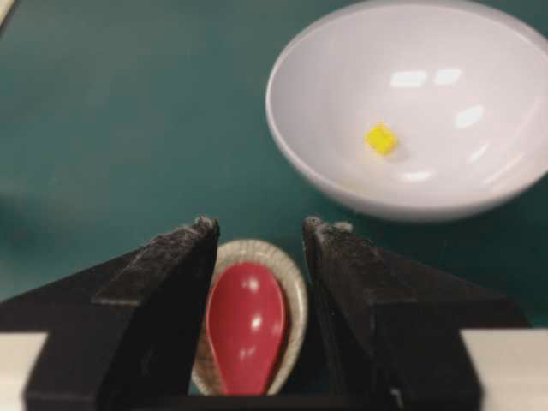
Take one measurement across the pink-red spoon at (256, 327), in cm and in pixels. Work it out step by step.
Actual size ≈ 3.7 cm
Edge pixels: (207, 331), (285, 326)
Apparent size = √((285 − 207)² + (331 − 326)²) = 78 px
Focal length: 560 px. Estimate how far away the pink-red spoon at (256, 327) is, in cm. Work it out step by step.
Depth = focal length × actual size / apparent size = 560 × 3.7 / 78 = 26.6 cm
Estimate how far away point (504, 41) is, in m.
0.32
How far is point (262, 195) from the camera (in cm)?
34.3
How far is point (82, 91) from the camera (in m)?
0.42
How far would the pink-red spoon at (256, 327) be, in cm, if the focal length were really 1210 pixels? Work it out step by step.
Depth = focal length × actual size / apparent size = 1210 × 3.7 / 78 = 57.4 cm
